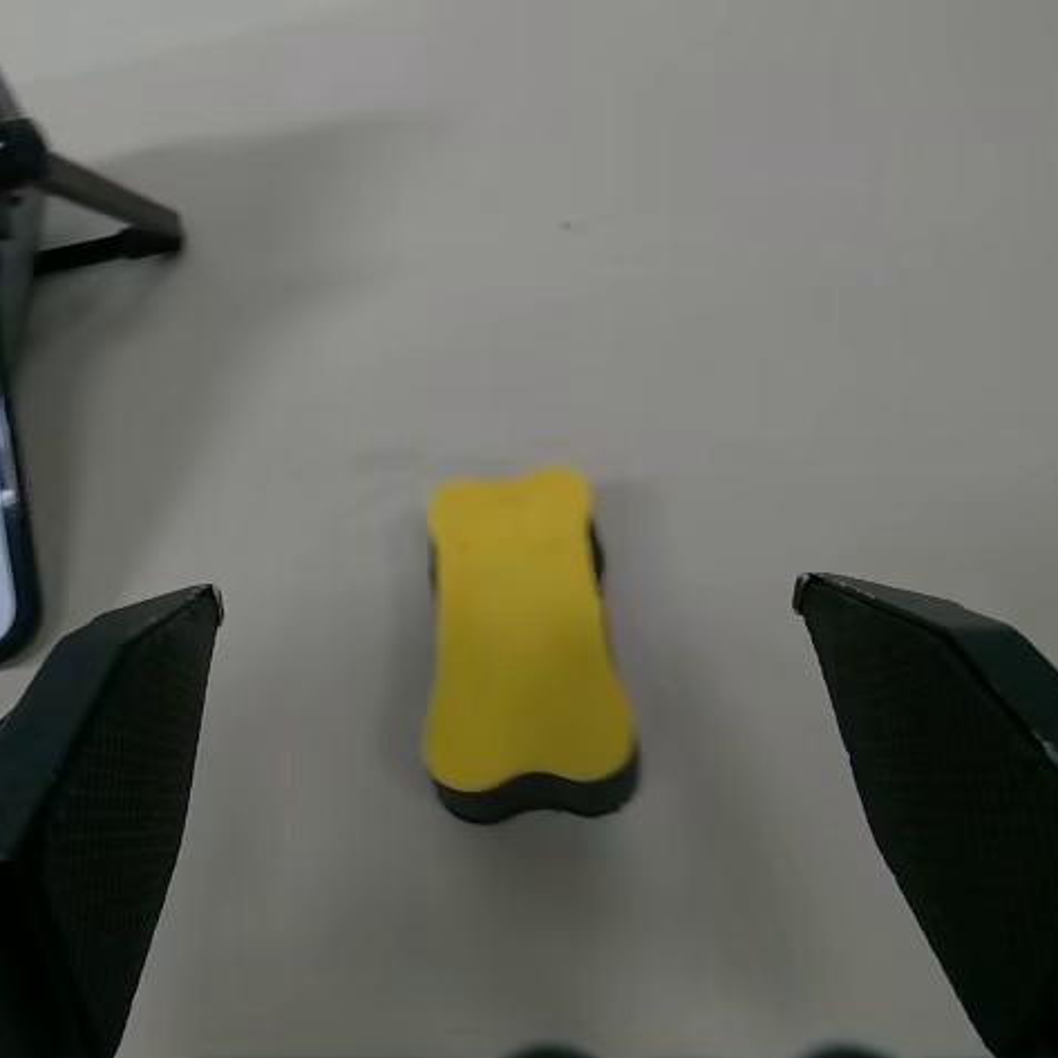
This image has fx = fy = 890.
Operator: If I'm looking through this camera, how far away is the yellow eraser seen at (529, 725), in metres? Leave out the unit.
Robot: 0.160
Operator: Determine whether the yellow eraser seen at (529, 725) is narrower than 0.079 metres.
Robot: yep
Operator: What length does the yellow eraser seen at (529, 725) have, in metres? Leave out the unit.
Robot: 0.068
